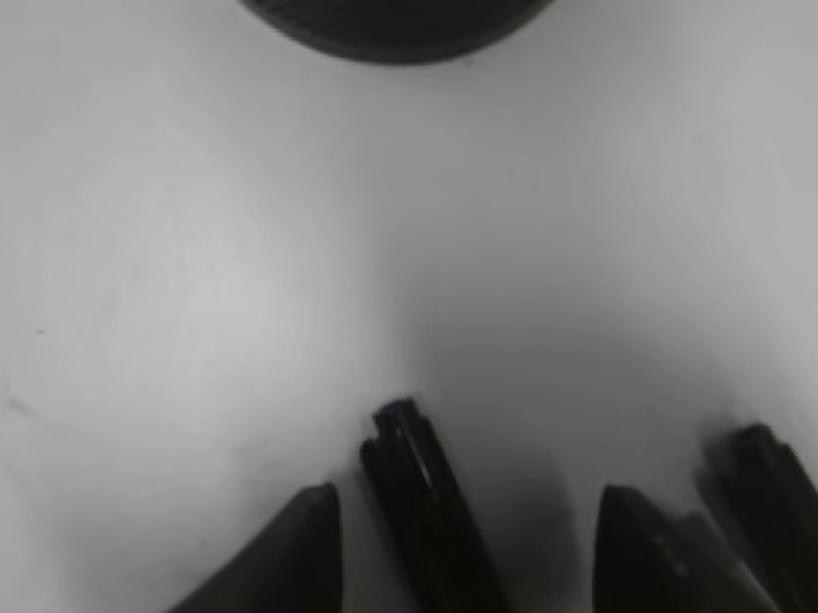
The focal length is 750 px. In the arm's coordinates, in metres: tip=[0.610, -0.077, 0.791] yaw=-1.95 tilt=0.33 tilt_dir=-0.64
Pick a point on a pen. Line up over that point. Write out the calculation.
Pen: pixel (447, 581)
Spot straight below the gripper: (461, 538)
Gap right in the image: about -0.002 m
Gap up in the image: about -0.007 m
Image right, in the arm's axes = (cos(yaw), sin(yaw)) = (cos(-1.95), sin(-1.95)) = (-0.370, -0.929)
Image up, in the arm's axes = (-sin(yaw), cos(yaw)) = (0.929, -0.370)
Move = gap right * image right + gap up * image up = -0.002 * (-0.370, -0.929) + (-0.007) * (0.929, -0.370) = (-0.006, 0.004) m
Goal = tip + move = (0.610, -0.077) + (-0.006, 0.004) = (0.604, -0.073) m
Distance to move = sqrt((-0.006)^2 + 0.004^2) = 0.007 m
Lined up already (within 0.02 m)? 0.007 < 0.02, so yes
